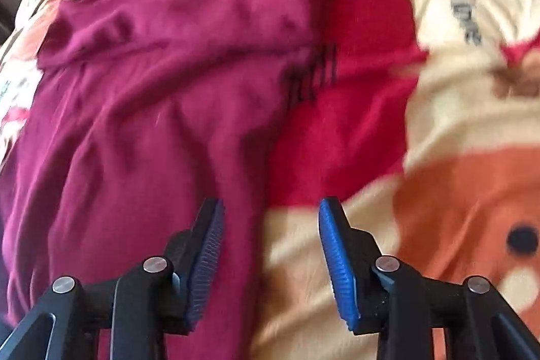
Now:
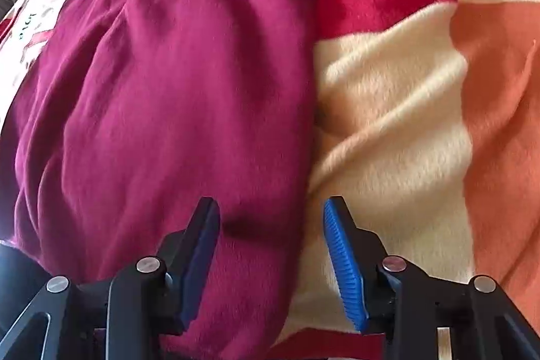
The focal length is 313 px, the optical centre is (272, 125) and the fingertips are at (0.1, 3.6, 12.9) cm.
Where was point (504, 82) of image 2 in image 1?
[435, 250]
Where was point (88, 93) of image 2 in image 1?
[67, 211]
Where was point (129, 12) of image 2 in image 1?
[99, 136]
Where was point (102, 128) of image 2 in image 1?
[84, 250]
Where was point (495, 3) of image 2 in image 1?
[446, 162]
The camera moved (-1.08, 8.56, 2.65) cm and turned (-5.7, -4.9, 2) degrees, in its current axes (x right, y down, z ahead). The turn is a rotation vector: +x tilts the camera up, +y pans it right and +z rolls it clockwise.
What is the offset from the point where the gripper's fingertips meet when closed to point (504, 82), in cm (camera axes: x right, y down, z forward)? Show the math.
Match in image 1: (435, 250)
Lens distortion: too large to triangulate
Depth: about 14.3 cm
Right of the camera: about 13.3 cm
Down from the camera: about -2.5 cm
Offset = (right, down, depth) - fingertips = (13.3, -2.5, 14.3) - (0.1, 3.6, 12.9) = (13.2, -6.1, 1.4) cm
If I closed now, would that point be between the fingertips? no
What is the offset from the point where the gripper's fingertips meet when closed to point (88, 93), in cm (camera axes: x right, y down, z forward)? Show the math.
Match in image 1: (67, 211)
Lens distortion: too large to triangulate
Depth: about 22.6 cm
Right of the camera: about -15.3 cm
Down from the camera: about -2.6 cm
Offset = (right, down, depth) - fingertips = (-15.3, -2.6, 22.6) - (0.1, 3.6, 12.9) = (-15.4, -6.2, 9.7) cm
If I closed now, would that point be between the fingertips? no
